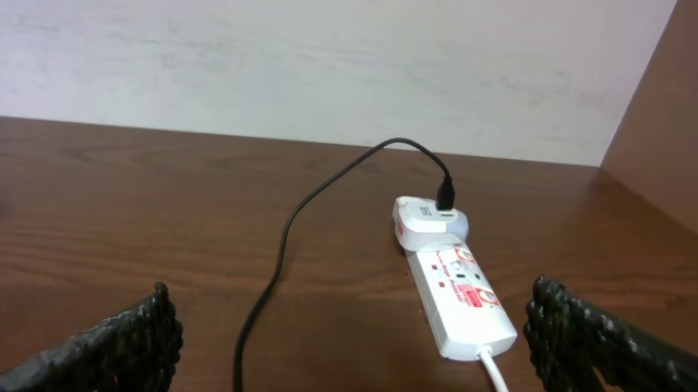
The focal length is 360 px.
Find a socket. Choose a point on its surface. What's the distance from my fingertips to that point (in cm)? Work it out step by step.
Where the fingertips would meet: pixel (345, 324), depth ~ 9.5 cm
Socket: pixel (458, 285), depth ~ 30.8 cm
Forward = object depth - fingertip depth = 30.8 - 9.5 = 21.3 cm
Right of the fingertips ~ 9.9 cm
Down from the fingertips ~ 4.5 cm
Straight-line distance = sqrt(forward**2 + right**2 + down**2) = sqrt(21.3**2 + 9.9**2 + 4.5**2) = 23.9 cm
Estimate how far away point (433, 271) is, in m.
0.321
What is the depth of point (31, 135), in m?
0.519
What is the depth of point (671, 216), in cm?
52.1
